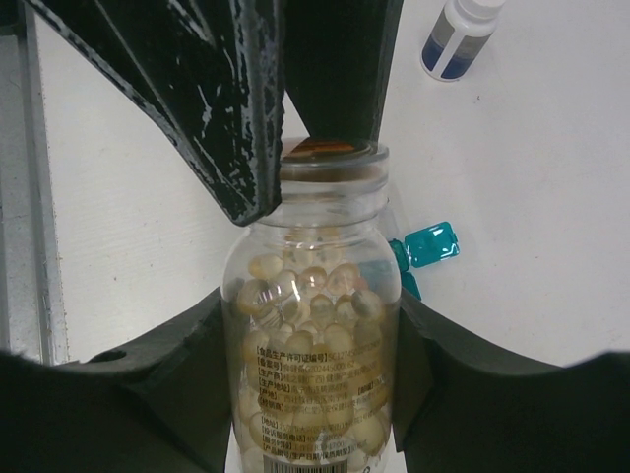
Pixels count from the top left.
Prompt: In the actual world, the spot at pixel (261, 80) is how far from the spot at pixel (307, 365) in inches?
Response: 2.5 in

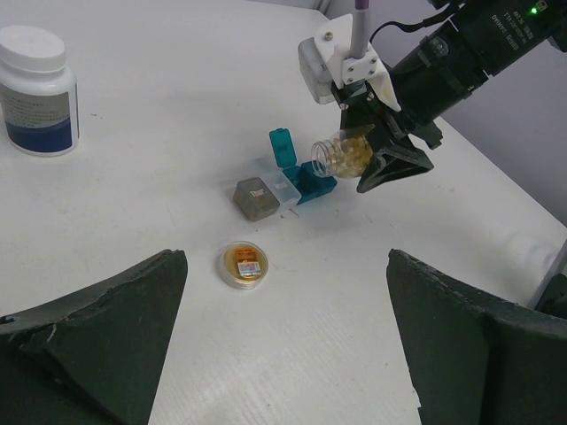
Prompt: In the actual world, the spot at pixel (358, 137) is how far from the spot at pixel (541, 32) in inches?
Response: 6.1 in

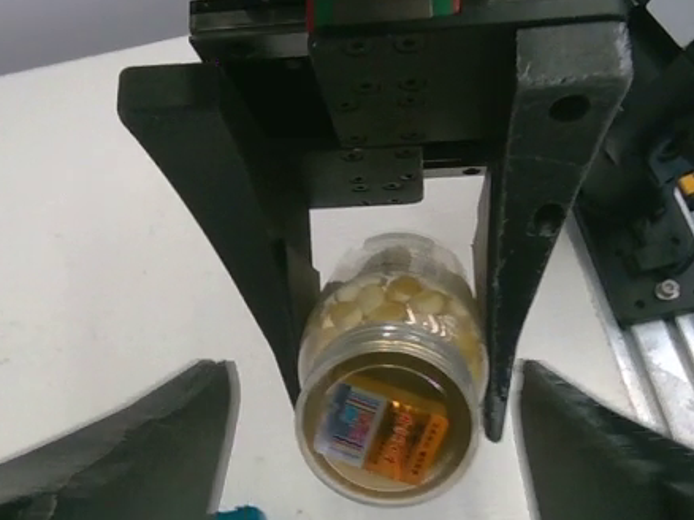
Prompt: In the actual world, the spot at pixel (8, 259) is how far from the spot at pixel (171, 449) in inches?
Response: 17.6 in

